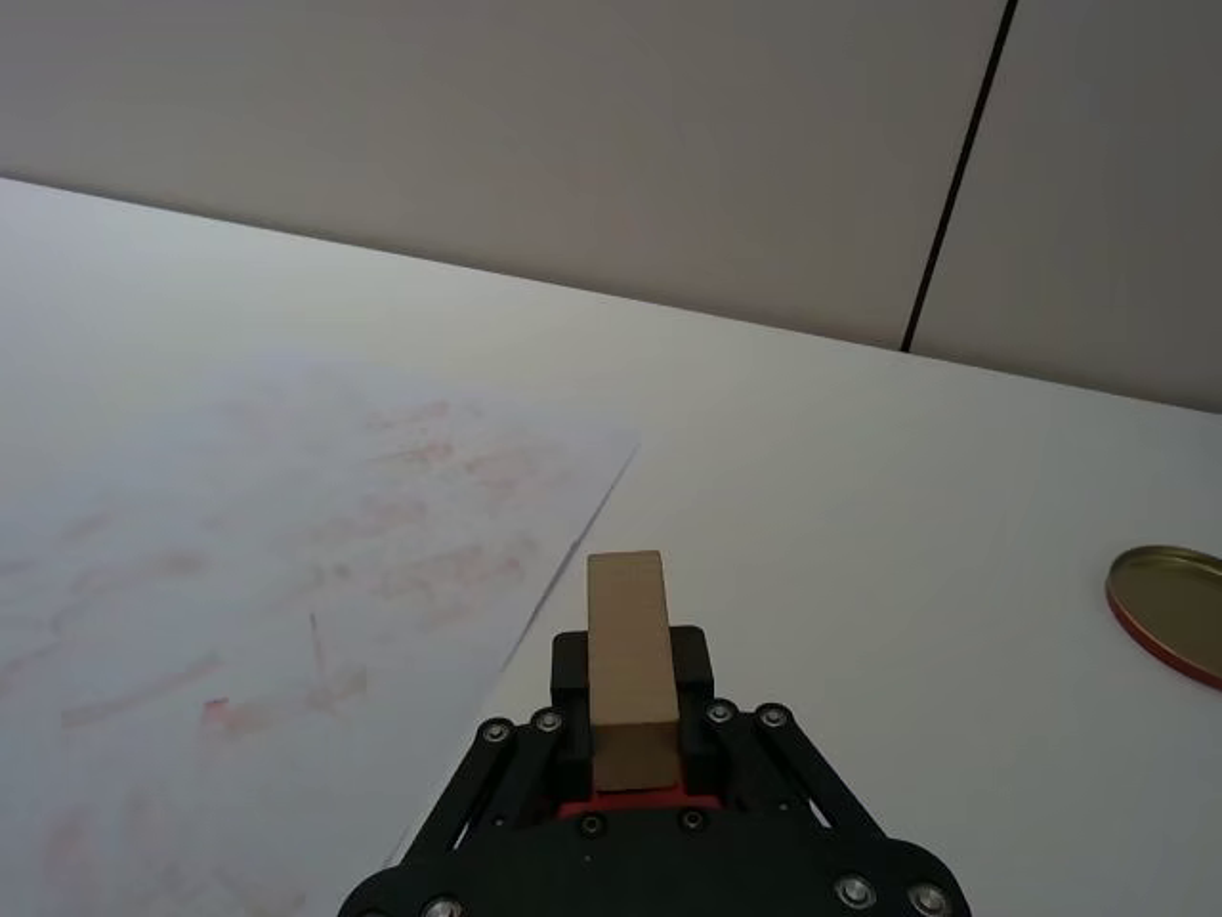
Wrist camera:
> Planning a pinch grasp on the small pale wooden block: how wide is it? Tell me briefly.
Close to 1.8 cm.
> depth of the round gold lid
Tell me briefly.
Roughly 27.6 cm from the viewpoint.
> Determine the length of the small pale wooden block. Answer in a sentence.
I'd put the small pale wooden block at 5.3 cm.
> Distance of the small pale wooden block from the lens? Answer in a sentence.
I'd estimate 15.9 cm.
